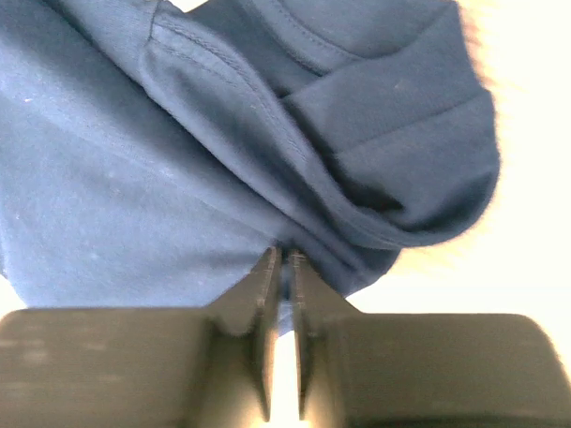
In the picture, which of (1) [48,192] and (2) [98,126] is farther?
(1) [48,192]

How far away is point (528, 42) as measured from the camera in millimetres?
93

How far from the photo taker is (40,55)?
0.446 ft

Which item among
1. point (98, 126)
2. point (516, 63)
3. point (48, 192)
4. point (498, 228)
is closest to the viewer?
point (516, 63)

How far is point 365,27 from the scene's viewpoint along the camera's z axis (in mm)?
108

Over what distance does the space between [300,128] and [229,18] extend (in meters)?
0.05

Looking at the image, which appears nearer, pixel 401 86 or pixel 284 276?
pixel 401 86

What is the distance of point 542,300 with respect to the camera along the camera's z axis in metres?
0.12

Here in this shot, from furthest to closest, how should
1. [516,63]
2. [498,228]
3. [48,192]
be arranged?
[48,192] > [498,228] > [516,63]

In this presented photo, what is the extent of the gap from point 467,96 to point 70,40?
0.14 meters

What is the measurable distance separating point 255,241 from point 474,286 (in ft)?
0.26

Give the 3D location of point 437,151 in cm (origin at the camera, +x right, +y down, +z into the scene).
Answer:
(4.6, -1.9, 11.1)

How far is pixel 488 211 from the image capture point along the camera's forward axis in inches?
4.50

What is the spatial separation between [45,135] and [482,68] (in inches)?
6.56

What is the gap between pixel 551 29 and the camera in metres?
0.09

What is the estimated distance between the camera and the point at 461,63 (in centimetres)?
9.9

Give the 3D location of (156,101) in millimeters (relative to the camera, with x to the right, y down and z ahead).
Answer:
(-48, -41, 135)

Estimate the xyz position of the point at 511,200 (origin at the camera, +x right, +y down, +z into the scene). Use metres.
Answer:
(0.070, -0.004, 0.111)

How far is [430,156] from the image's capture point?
112 mm

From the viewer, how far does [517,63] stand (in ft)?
0.31

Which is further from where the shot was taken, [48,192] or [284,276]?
[48,192]

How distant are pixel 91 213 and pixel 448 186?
0.14 m

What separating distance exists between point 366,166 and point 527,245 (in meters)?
0.06
